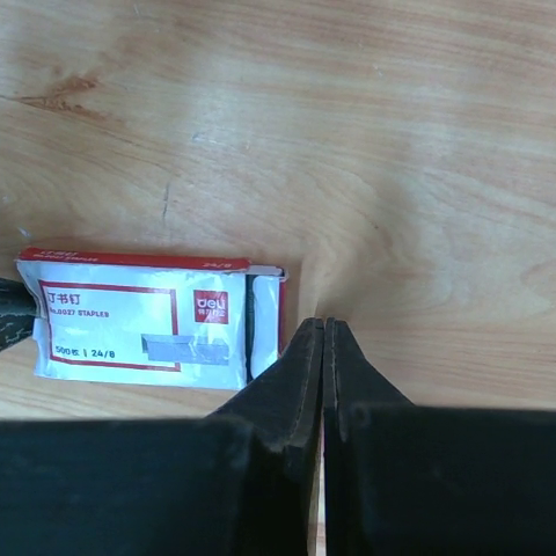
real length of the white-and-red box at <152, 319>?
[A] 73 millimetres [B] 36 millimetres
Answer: [A]
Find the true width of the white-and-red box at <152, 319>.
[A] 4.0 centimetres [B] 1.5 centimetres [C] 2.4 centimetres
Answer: [A]
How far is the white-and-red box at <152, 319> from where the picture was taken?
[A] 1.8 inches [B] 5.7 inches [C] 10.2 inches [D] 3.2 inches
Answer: [B]
